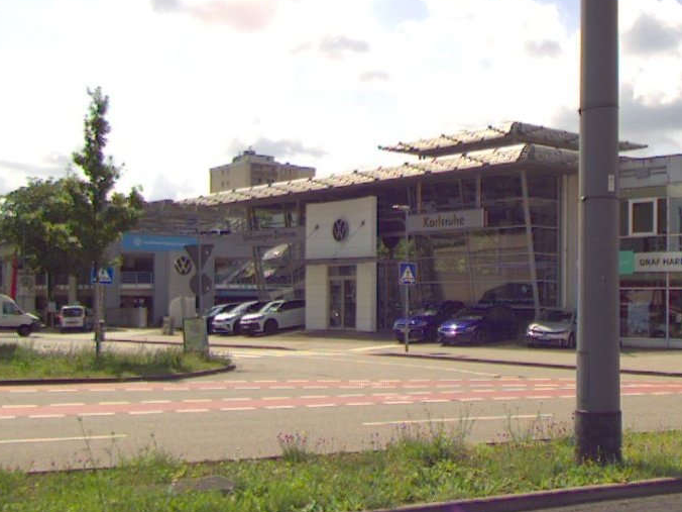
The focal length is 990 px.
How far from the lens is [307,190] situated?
52693 millimetres

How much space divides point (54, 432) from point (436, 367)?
45.3ft

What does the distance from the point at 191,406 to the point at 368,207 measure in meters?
32.6

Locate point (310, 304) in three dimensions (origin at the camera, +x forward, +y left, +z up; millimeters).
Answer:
(50216, 1493, -2365)

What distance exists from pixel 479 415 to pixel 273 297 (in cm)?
3846

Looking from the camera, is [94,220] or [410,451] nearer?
[410,451]

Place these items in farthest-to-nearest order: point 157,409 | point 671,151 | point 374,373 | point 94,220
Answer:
1. point 671,151
2. point 94,220
3. point 374,373
4. point 157,409

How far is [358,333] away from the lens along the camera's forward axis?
42.9 metres

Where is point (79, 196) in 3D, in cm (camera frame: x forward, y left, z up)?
(2517, 646, 140)

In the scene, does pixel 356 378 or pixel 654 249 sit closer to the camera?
pixel 356 378

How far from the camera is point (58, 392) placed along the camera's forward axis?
55.9 ft

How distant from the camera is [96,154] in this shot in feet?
83.5

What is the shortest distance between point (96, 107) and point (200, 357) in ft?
21.7

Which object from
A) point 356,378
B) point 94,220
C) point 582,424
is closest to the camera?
point 582,424

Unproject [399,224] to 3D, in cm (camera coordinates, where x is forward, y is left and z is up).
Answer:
(4738, -283, 141)

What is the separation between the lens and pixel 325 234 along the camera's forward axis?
49543mm

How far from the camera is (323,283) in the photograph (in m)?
49.7

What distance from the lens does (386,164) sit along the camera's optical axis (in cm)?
4357

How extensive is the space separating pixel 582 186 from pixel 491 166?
3379cm

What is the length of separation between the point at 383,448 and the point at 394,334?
105 ft

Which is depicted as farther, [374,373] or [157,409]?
[374,373]

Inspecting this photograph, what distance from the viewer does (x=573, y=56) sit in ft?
28.6

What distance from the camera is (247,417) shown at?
1270 cm
